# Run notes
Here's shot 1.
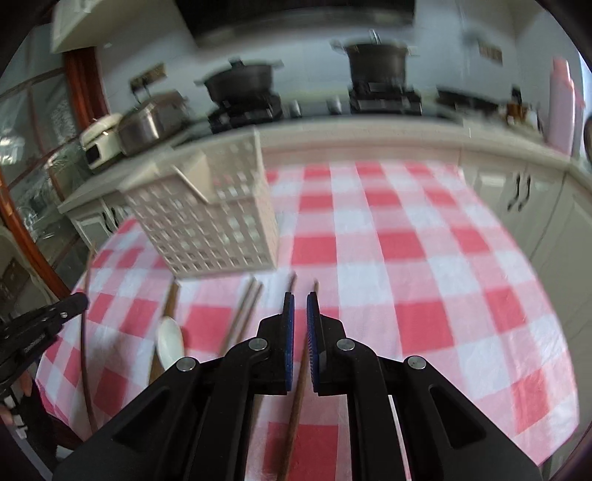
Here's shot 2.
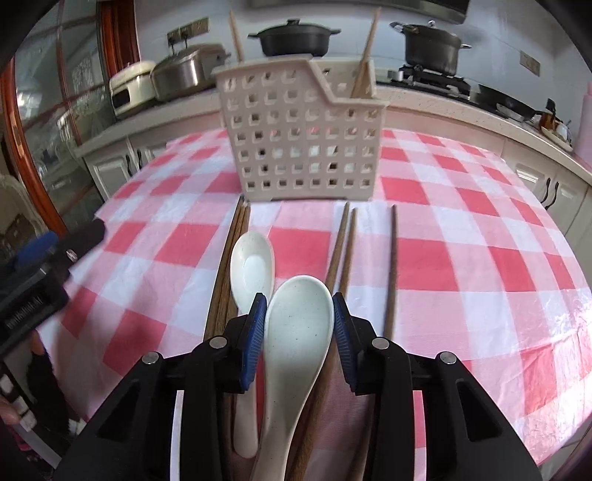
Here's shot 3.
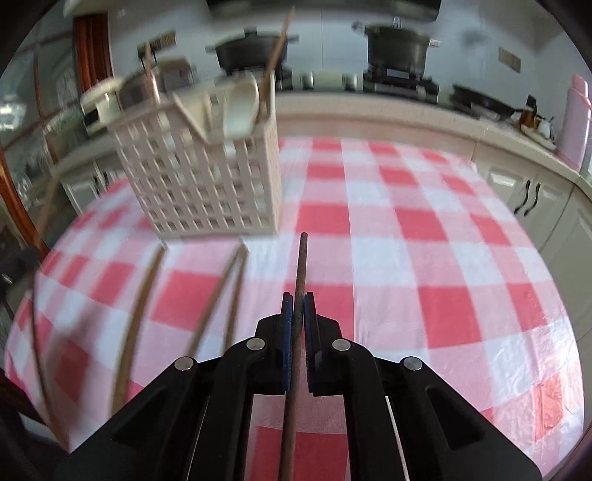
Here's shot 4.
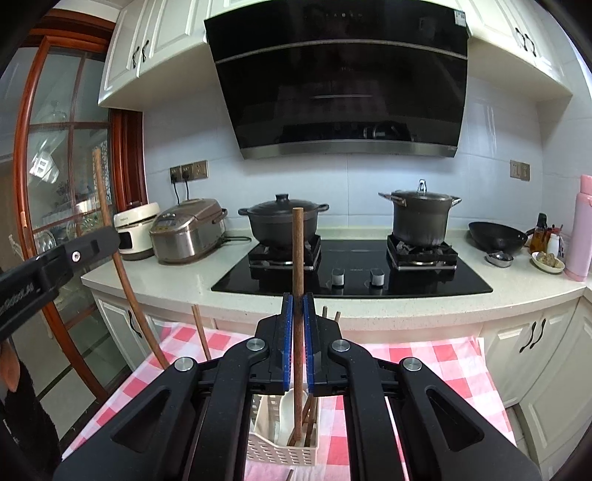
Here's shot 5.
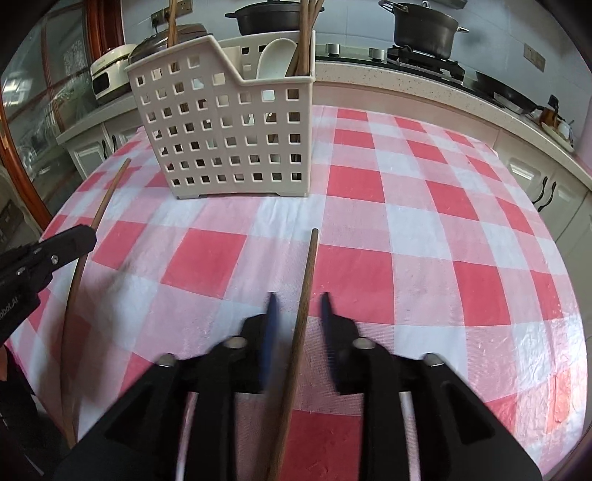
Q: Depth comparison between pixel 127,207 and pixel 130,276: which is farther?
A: pixel 127,207
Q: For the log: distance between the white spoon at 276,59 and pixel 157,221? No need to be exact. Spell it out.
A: one hundred ninety-one millimetres
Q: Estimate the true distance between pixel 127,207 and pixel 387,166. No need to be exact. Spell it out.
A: three hundred fourteen millimetres
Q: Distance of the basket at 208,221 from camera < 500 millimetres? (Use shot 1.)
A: yep
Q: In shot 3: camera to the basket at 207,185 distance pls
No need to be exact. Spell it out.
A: one hundred eighty-two millimetres
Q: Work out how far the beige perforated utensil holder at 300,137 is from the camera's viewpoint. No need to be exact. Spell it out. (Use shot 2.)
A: one hundred eighty-nine millimetres
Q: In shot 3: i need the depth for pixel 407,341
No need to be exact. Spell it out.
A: one hundred forty-one millimetres
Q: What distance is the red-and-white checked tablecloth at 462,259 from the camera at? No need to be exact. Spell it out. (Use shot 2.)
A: one hundred seventy millimetres
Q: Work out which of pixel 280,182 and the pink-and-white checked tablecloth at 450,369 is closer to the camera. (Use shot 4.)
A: the pink-and-white checked tablecloth at 450,369
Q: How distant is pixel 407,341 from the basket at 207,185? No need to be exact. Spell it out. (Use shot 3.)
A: two hundred three millimetres
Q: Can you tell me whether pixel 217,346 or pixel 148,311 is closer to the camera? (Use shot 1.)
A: pixel 217,346
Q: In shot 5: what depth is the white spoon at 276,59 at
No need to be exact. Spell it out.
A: one hundred fifty-six millimetres
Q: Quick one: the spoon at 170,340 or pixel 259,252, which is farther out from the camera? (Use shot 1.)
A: pixel 259,252
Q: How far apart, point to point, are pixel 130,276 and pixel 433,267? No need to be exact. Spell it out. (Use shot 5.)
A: two hundred forty-seven millimetres
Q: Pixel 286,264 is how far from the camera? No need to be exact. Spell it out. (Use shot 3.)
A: two hundred two millimetres
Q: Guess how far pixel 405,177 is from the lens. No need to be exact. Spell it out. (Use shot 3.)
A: three hundred fourteen millimetres
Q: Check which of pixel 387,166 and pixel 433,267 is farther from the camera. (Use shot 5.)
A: pixel 387,166
